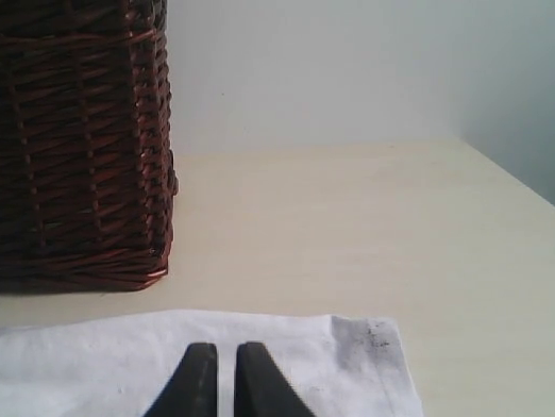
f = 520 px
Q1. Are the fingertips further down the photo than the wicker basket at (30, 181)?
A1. yes

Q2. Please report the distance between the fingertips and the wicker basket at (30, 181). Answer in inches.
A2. 12.6in

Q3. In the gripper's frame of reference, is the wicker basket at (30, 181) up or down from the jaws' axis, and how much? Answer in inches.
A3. down: 1.1in

